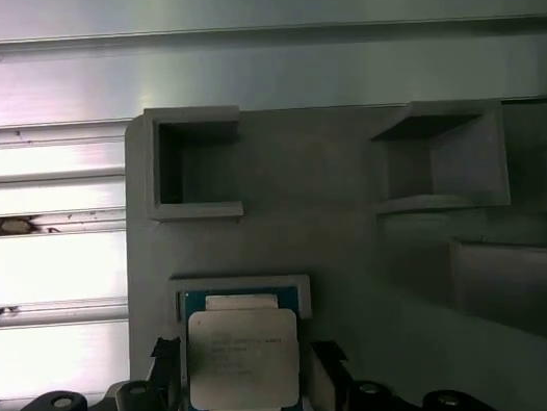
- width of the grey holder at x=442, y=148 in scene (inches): 2
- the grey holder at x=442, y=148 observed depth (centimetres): 17
